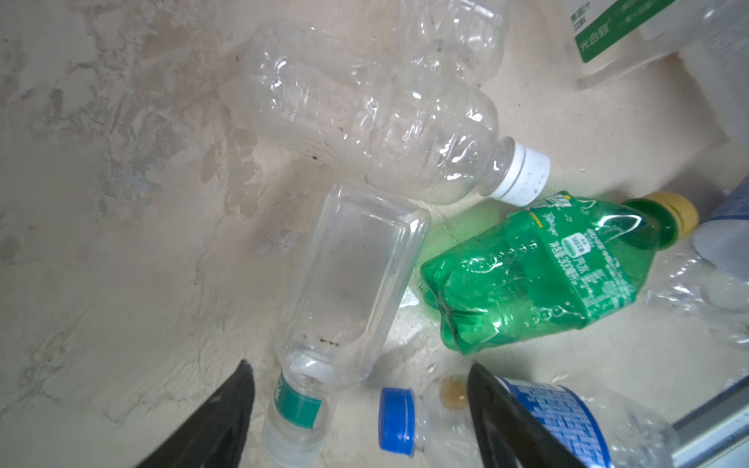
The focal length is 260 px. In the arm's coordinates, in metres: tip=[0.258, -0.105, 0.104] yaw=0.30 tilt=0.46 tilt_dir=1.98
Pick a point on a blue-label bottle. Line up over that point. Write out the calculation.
Blue-label bottle: pixel (567, 421)
Spot straight below the gripper: (361, 334)
Gap right in the image ≈ 0.107 m
Gap up in the image ≈ -0.046 m
Image right, in the arm's axes = (cos(yaw), sin(yaw)) = (cos(0.30), sin(0.30)) = (0.955, 0.296)
Image up, in the arm's axes = (-sin(yaw), cos(yaw)) = (-0.296, 0.955)
Move = gap right × image right + gap up × image up = 0.107 × (0.955, 0.296) + (-0.046) × (-0.296, 0.955) = (0.116, -0.012) m
New position = tip + move = (0.258, -0.105) + (0.116, -0.012) = (0.374, -0.117) m
Distance to move = √(0.116² + (-0.012)²) = 0.117 m
Lined up before moving (within 0.02 m)? 0.117 ≥ 0.02, so no
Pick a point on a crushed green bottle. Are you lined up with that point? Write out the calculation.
Crushed green bottle: pixel (539, 267)
Spot straight below the gripper: (361, 334)
Gap right in the image ≈ 0.098 m
Gap up in the image ≈ 0.028 m
Image right, in the arm's axes = (cos(yaw), sin(yaw)) = (cos(0.30), sin(0.30)) = (0.955, 0.296)
Image up, in the arm's axes = (-sin(yaw), cos(yaw)) = (-0.296, 0.955)
Move = gap right × image right + gap up × image up = 0.098 × (0.955, 0.296) + 0.028 × (-0.296, 0.955) = (0.085, 0.056) m
New position = tip + move = (0.258, -0.105) + (0.085, 0.056) = (0.343, -0.049) m
Distance to move = √(0.085² + 0.056²) = 0.102 m
Lined up (within 0.02 m)? 0.102 ≥ 0.02, so no
